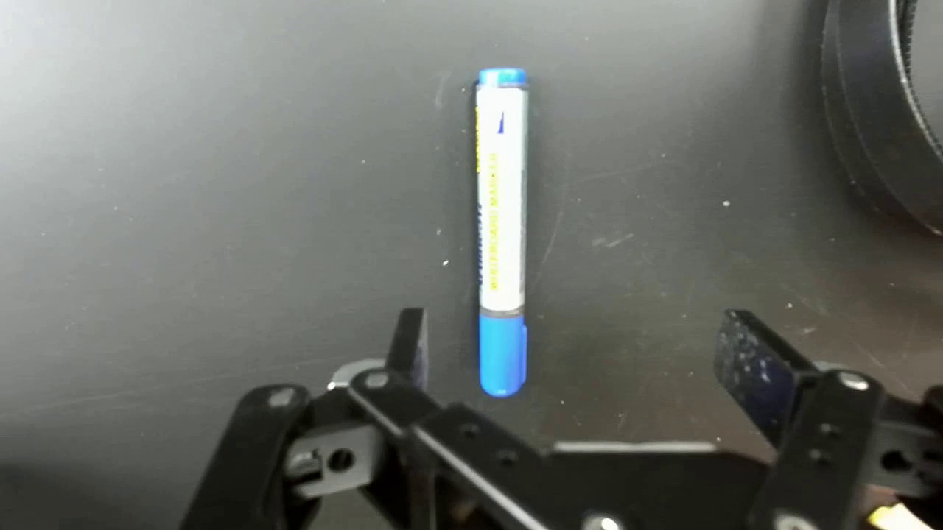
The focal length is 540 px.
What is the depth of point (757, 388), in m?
0.138
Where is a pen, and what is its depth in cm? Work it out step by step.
Pixel: (502, 214)
Edges: (501, 68), (501, 397)
Size in pixels = 397 - 68 = 329 px
Physical size ≈ 13.0 cm
Distance from the camera = focal length * physical size / size in pixels = 540 * 13.0 / 329 = 21.3 cm
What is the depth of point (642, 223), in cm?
22.7
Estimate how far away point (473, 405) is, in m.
0.240
